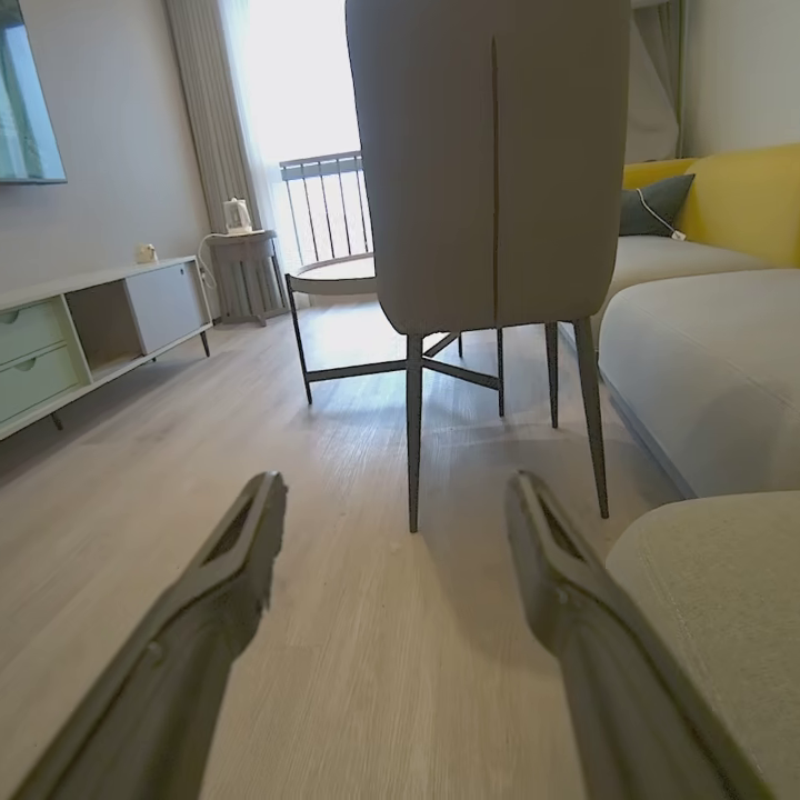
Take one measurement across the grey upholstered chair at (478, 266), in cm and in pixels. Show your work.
True size ≈ 40.8 cm
Edge pixels: (376, 266), (613, 266)
Size in the image = 613 - 376 = 237 px
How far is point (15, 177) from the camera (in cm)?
220.1
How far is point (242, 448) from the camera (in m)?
1.711
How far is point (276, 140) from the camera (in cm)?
382.3
